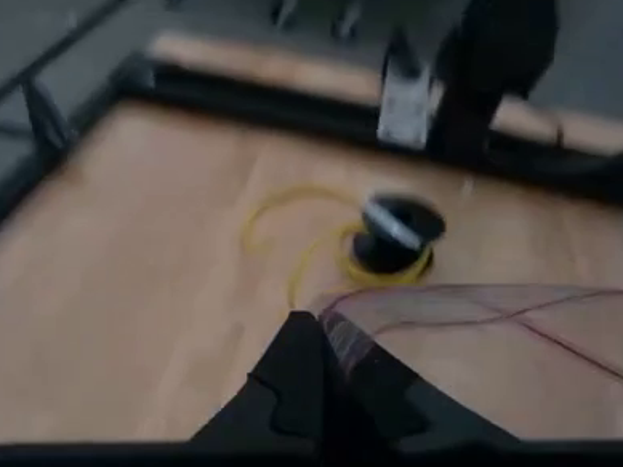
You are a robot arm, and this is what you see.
**Question:** From where this photo was taken, how far away is the spot at pixel 116,24 in mm? A rough figure will do. Reply in plain English.
**Answer:** That's 2352 millimeters.

**Question:** Tell me the distance from the viewpoint to the spot at pixel 524,64. (Unit: mm) A rough figure will do. Reply in plain English.
**Answer:** Estimated at 461 millimeters.

**Question:** dist the spot at pixel 116,24 to the spot at pixel 524,64 in mm? A rough figure will do. Reply in plain English.
**Answer:** Around 2332 millimeters, point to point.

**Question:** What's the camera's distance to the spot at pixel 7,179 in mm? A rough figure will do. Reply in plain English.
**Answer:** Estimated at 415 millimeters.

